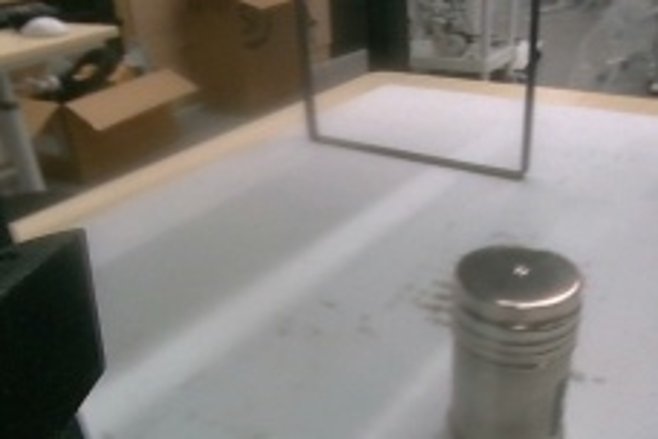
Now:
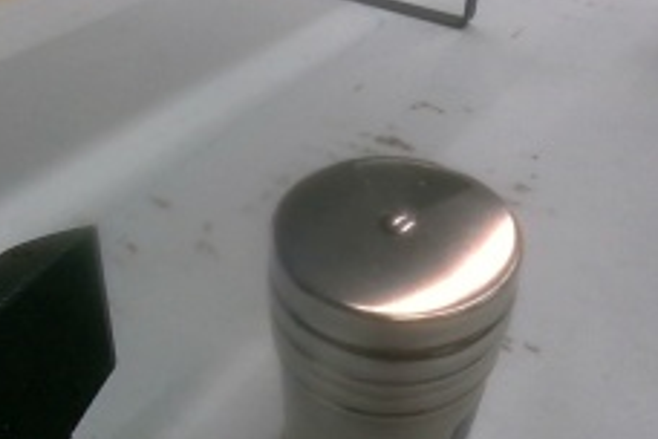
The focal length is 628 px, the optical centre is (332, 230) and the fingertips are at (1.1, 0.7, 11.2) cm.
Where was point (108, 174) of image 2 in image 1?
[288, 288]
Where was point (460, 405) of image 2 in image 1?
[557, 366]
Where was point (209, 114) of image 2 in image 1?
[347, 247]
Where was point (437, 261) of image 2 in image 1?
[539, 285]
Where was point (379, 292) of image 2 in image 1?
[512, 298]
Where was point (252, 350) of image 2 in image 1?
[412, 387]
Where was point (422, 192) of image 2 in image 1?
[528, 257]
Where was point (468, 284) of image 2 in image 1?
[556, 295]
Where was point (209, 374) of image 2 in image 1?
[386, 400]
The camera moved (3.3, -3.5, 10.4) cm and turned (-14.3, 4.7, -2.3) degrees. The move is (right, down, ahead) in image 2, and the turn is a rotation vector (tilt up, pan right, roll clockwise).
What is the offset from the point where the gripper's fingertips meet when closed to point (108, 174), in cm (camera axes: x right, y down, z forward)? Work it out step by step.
In image 1: (288, 288)
Lens distortion: small
Corrected for the turn = (288, 288) rotated by (14.3, -4.7, 2.3) degrees = (236, 127)
Shift in x = 236 − 108 = 128 px
Pixels from centre = 236 − 332 = -96 px
Depth = (focal length × move right − pixels from centre × move ahead) / shift = (628 × 3.3 − (-96) × 10.4) / 128 = (2072.4 − (-998.4)) / 128 = 3070.8 / 128 = 24.0 cm
Right of the camera = (x − centre x) × depth / focal length = (108 − 332) × 24.0 / 628 = -8.6 cm
Down from the camera = (y − centre y) × depth / focal length = (174 − 230) × 24.0 / 628 = -2.1 cm
From the fingertips = (right, down, depth) − fingertips = (-8.6, -2.1, 24.0) − (1.1, 0.7, 11.2) = (-9.7, -2.8, 12.8) cm
Between the fingers? no
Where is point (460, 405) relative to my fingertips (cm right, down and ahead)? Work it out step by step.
In image 1: (557, 366)
Lens distortion: small
Corrected for the turn = (557, 366) rotated by (14.3, -4.7, 2.3) degrees = (493, 213)
Shift in y = 213 − 405 = -192 px
Pixels from centre = 213 − 230 = -17 px
Depth = (focal length × move down − pixels from centre × move ahead) / shift = (628 × (-3.5) − (-17) × 10.4) / (-192) = (-2198 − (-176.8)) / (-192) = -2021.2 / (-192) = 10.5 cm
Right of the camera = (x − centre x) × depth / focal length = (460 − 332) × 10.5 / 628 = 2.1 cm
Down from the camera = (y − centre y) × depth / focal length = (405 − 230) × 10.5 / 628 = 2.9 cm
From the fingertips = (right, down, depth) − fingertips = (2.1, 2.9, 10.5) − (1.1, 0.7, 11.2) = (1.0, 2.2, -0.7) cm
Between the fingers? no
